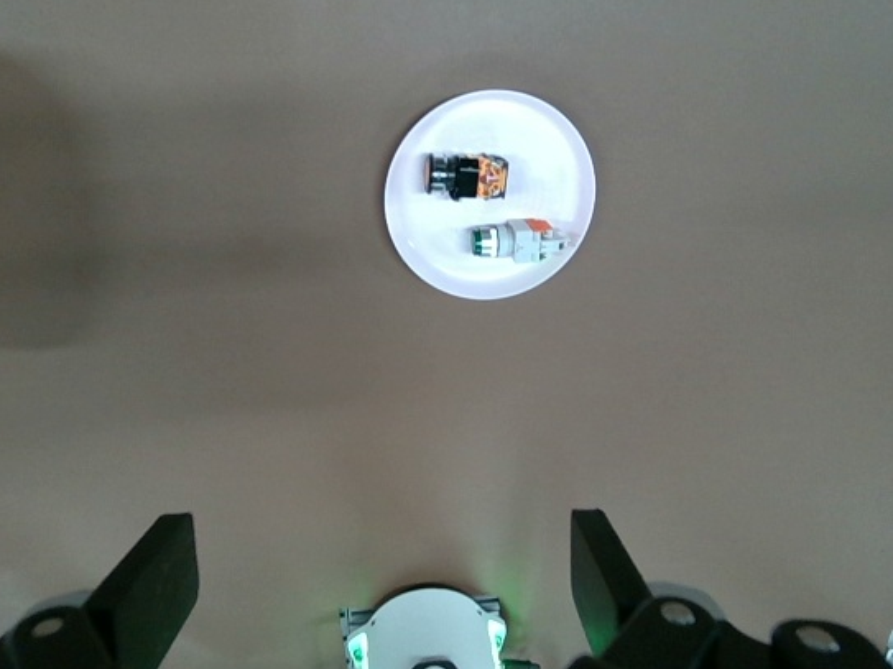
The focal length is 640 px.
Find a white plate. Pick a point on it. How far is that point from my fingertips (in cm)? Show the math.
Where the fingertips would meet: pixel (382, 523), depth ≈ 16.4 cm
White plate: pixel (513, 125), depth ≈ 53.8 cm
Forward = object depth - fingertip depth = 53.8 - 16.4 = 37.4 cm
Right of the fingertips ≈ 8.6 cm
Down from the fingertips ≈ -20.0 cm
Total distance = sqrt(forward^2 + right^2 + down^2) = sqrt(37.4^2 + 8.6^2 + (-20.0)^2) = 43.3 cm
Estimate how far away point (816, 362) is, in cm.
66.7
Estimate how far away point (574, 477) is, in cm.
69.4
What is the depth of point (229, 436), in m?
0.63
